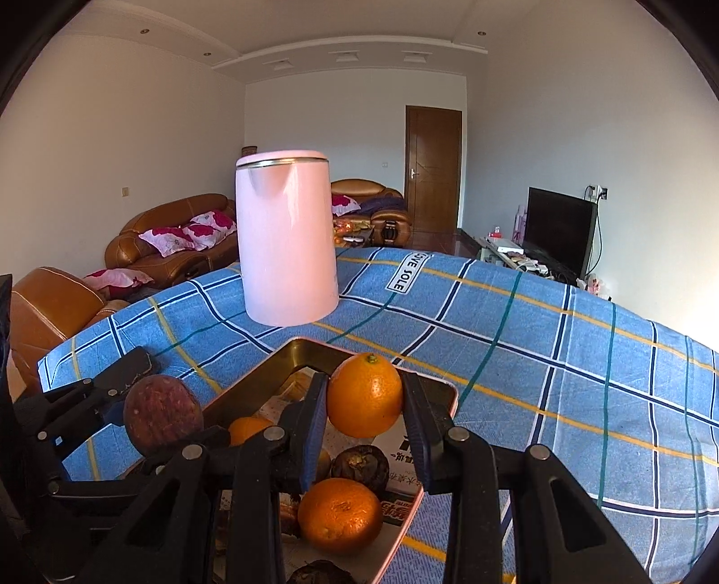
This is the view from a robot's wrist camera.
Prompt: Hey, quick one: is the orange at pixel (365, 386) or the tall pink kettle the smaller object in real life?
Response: orange

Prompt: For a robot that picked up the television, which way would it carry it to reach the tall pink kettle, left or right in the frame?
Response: left

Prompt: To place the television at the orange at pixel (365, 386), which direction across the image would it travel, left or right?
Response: left

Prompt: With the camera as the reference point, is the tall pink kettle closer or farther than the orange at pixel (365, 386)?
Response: farther

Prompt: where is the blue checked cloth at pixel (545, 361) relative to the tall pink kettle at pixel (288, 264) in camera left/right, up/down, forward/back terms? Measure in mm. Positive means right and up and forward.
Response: (+294, -112, -57)

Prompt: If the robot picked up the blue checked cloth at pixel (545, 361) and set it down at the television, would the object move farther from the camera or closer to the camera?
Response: farther

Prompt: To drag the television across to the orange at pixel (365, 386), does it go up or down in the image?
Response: down

